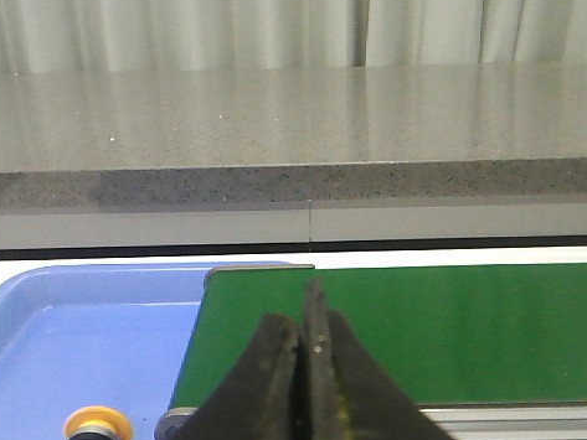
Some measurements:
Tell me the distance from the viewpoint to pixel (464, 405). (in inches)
11.9 in.
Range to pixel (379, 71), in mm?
1038 mm.
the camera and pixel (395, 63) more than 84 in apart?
No.
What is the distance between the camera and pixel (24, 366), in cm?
45.4 cm.
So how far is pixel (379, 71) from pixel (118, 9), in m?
0.446 m.
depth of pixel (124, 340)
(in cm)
48.1 cm.
